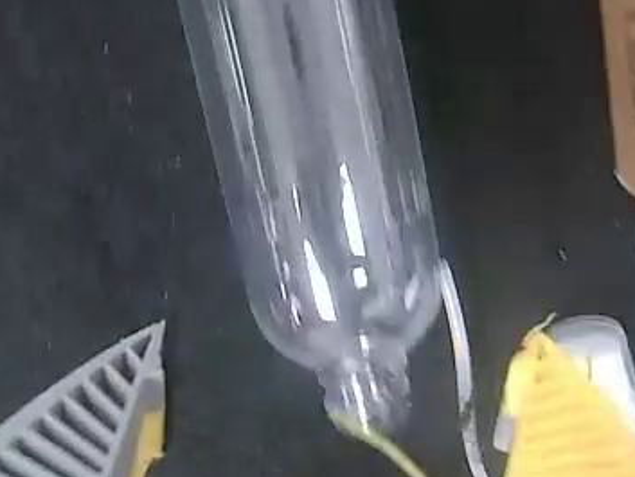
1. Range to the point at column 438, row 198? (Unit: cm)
19.2cm
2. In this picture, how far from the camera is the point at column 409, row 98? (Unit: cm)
17.3cm
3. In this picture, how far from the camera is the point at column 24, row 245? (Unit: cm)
19.7cm
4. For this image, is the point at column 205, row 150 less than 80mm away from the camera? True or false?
false
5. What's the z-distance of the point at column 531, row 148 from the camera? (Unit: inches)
7.4in
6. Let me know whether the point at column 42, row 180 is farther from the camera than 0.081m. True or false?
true
